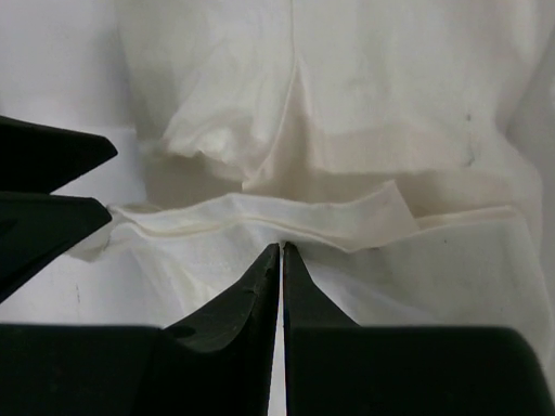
If I'm looking through this camera, how far away is the spot at pixel column 437, row 101? I need it in cm. No need to be exact.

Approx. 12 centimeters.

distance camera the spot at pixel column 417, row 112
I need it in cm. No need to be exact.

Approx. 12 centimeters.

farther from camera: the spot at pixel column 401, row 25 or the spot at pixel column 46, row 260?

The spot at pixel column 46, row 260.

distance from camera to the spot at pixel column 408, row 12? I need it in cm. No need to be exact.

Approx. 11 centimeters.

What's the 3D distance the spot at pixel column 46, row 260 to the spot at pixel column 401, row 25? I need it in cm. No need to be exact.

Approx. 17 centimeters.

Which of these two is further from the camera: the spot at pixel column 246, row 330, the spot at pixel column 431, row 83?

The spot at pixel column 431, row 83.

